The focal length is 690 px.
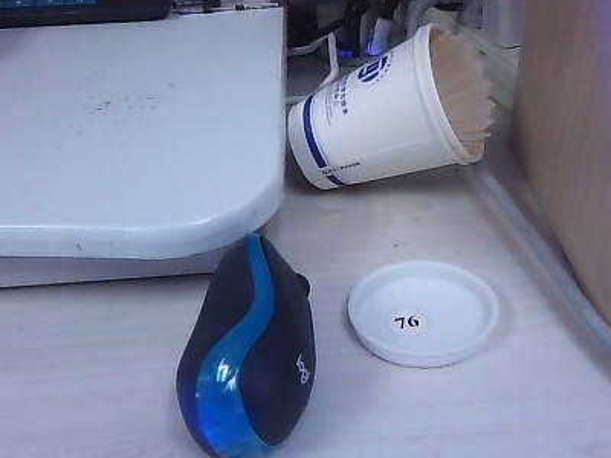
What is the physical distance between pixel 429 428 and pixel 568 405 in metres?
0.058

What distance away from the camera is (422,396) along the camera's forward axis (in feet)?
0.934

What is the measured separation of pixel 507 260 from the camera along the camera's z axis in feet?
1.160

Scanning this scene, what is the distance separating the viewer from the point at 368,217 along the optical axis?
1.290 feet

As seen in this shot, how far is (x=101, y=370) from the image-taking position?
31.1 cm

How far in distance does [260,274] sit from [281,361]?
0.038m

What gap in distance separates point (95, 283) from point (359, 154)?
155 mm

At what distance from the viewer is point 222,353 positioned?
0.243 m

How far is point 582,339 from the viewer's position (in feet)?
0.997

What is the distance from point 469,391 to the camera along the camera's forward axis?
284mm

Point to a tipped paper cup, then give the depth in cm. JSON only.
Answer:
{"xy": [387, 125], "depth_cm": 36.1}

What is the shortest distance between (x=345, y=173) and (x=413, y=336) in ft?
0.383

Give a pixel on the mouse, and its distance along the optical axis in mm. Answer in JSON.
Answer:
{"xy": [245, 356], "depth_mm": 243}

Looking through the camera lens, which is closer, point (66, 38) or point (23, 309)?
point (23, 309)

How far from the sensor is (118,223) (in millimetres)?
302

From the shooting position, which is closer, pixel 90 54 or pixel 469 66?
pixel 469 66

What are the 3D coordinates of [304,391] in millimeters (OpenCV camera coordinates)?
(0, 62, 261)

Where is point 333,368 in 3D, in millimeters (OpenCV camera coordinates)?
(12, 61, 301)

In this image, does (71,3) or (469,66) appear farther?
(71,3)

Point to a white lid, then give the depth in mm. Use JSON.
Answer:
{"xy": [423, 313], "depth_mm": 321}
